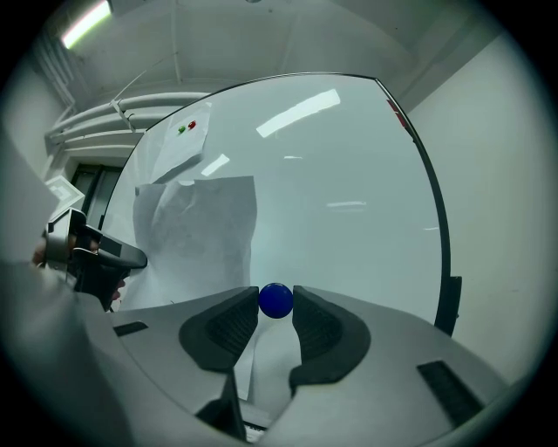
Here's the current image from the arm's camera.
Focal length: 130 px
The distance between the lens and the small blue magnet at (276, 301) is 4 in.
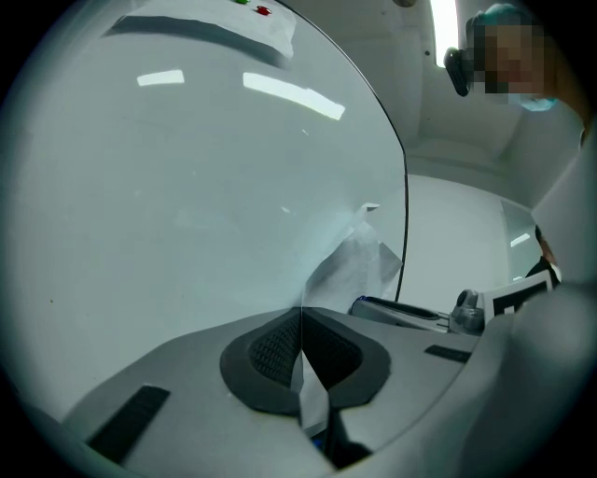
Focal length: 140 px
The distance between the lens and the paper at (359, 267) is 6 in.
